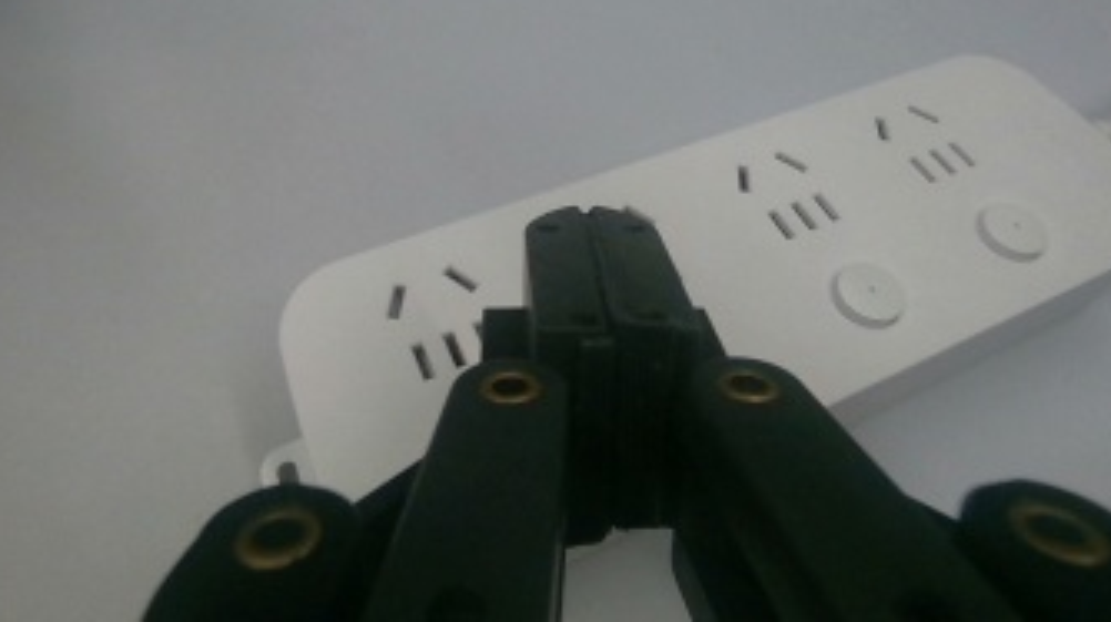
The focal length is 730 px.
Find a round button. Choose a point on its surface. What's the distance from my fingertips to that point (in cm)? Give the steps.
Where the fingertips would meet: at (565, 264), depth: about 11.2 cm
Round button: at (866, 291), depth: about 14.9 cm
Ahead = object depth - fingertip depth = 14.9 - 11.2 = 3.7 cm
Right of the fingertips: about 6.6 cm
Down from the fingertips: about 0.8 cm
Distance = sqrt(ahead^2 + right^2 + down^2) = sqrt(3.7^2 + 6.6^2 + 0.8^2) = 7.6 cm
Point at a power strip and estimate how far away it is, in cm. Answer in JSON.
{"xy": [799, 241], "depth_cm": 15.8}
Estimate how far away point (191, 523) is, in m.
0.147
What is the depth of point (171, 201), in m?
0.193
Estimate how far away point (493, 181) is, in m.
0.203
